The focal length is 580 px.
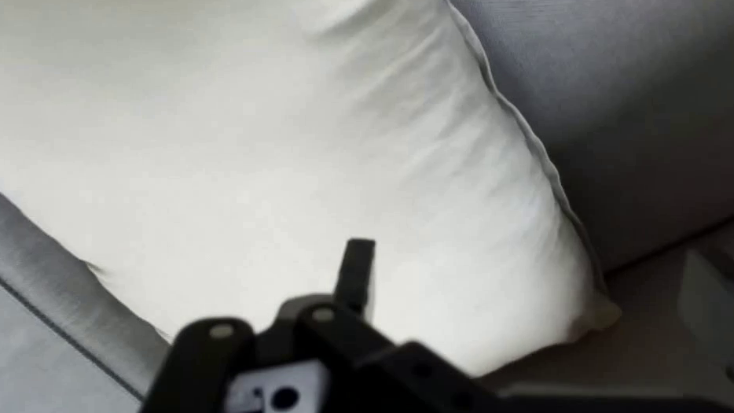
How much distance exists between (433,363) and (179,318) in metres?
0.248

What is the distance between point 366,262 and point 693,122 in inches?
11.77

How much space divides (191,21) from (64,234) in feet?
0.435

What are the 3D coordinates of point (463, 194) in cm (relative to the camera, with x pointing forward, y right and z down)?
(27.8, 4.7, -0.6)

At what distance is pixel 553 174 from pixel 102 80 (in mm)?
235

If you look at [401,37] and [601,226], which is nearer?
[401,37]

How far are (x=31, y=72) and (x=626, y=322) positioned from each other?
14.88 inches

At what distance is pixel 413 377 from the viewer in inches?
3.51

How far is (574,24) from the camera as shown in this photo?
0.333 metres

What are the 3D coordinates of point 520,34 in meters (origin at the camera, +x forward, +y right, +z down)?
(0.342, 0.093, -0.104)

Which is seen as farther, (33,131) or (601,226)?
(601,226)

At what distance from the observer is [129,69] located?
0.808ft

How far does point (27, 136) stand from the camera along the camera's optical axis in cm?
26.9

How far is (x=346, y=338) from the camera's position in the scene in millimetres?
108

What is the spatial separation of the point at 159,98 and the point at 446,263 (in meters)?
0.152

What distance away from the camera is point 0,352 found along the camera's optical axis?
0.441m

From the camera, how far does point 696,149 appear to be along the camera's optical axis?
35.7cm

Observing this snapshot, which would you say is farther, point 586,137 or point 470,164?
point 586,137

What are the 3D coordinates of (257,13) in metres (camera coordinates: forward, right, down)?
(0.234, -0.043, -0.077)

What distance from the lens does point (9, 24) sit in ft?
0.817

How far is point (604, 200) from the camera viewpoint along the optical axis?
0.387 m

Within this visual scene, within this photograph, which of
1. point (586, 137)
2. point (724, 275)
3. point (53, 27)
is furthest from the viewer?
point (586, 137)

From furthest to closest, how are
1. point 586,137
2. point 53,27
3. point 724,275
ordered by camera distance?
1. point 586,137
2. point 53,27
3. point 724,275
